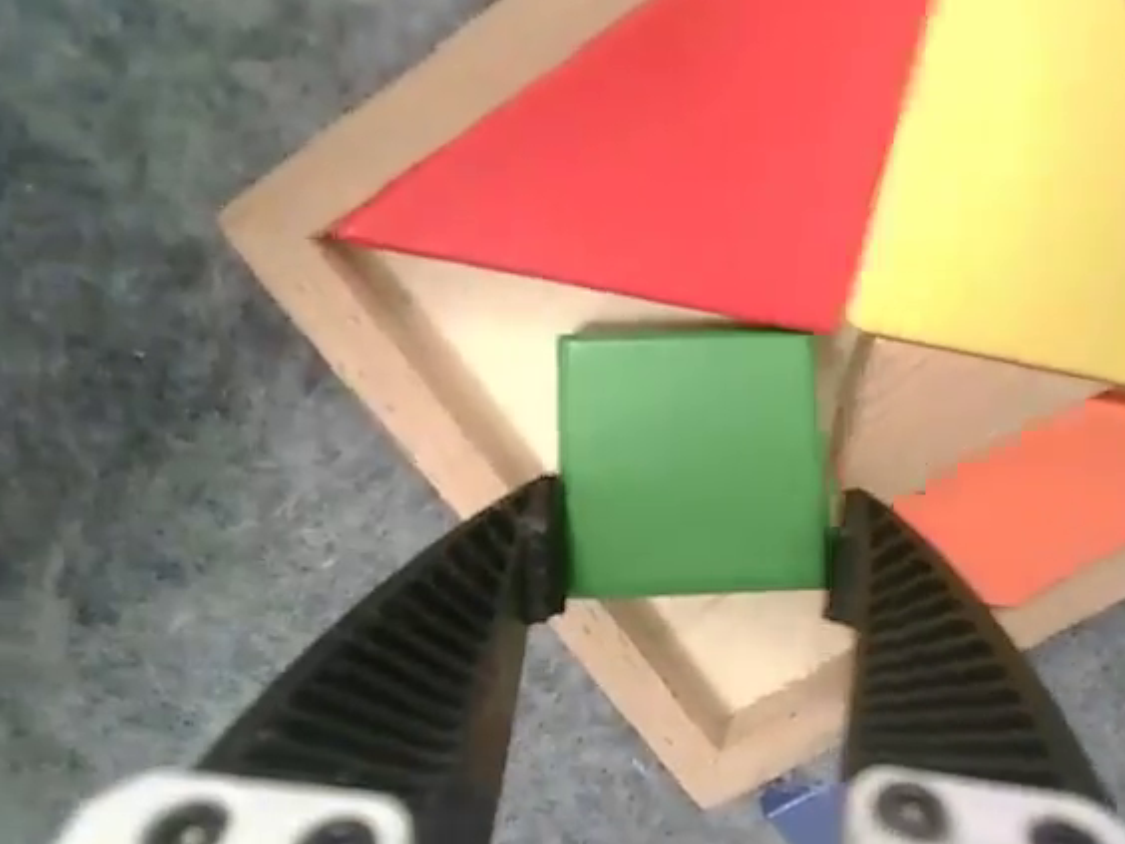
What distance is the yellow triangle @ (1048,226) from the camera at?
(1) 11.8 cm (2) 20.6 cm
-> (1)
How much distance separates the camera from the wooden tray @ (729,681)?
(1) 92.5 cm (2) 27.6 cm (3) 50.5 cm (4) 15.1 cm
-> (4)
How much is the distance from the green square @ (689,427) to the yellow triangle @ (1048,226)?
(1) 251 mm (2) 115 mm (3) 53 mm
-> (3)
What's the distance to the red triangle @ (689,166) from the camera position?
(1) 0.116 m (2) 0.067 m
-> (1)
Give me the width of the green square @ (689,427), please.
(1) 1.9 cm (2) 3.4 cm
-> (2)
